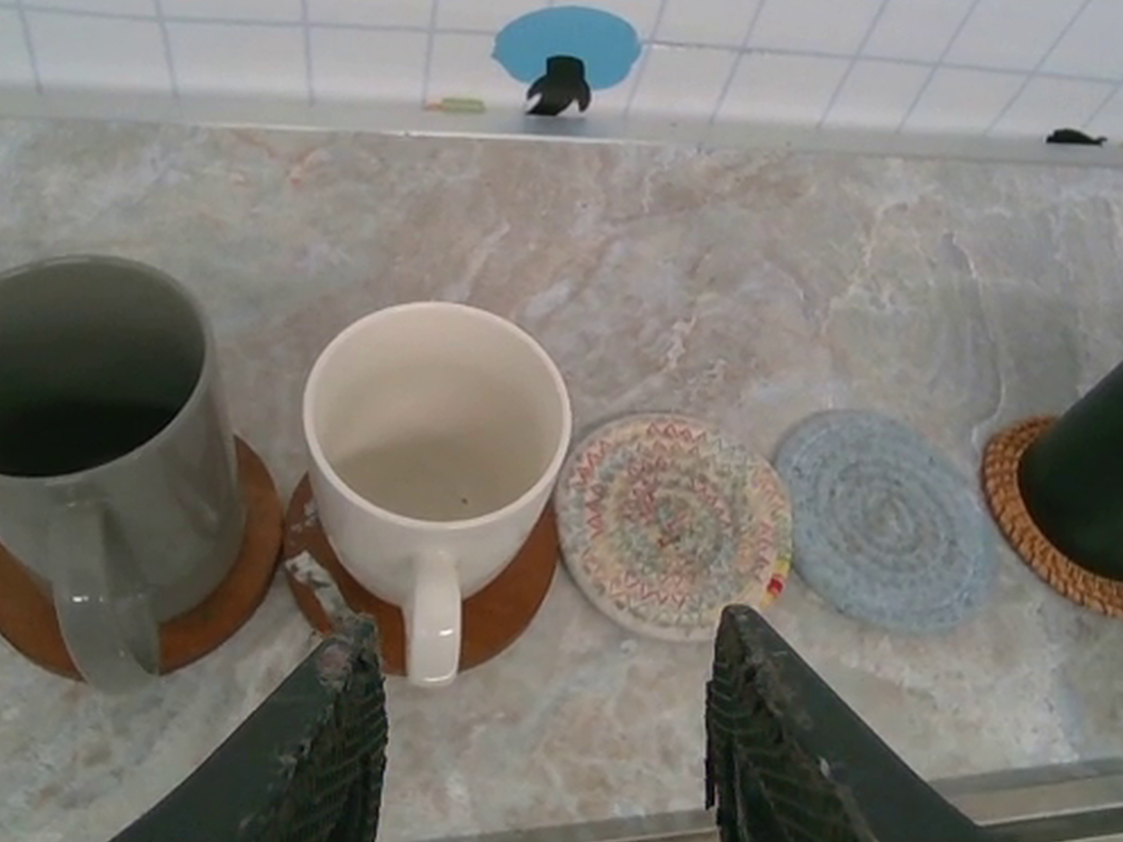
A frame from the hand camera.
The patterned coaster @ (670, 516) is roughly 0.100 m across.
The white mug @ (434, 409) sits 0.328 m from the camera.
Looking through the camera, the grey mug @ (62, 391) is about 0.301 m away.
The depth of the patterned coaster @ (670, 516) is 0.385 m.
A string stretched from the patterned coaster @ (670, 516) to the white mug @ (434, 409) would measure 0.122 m.
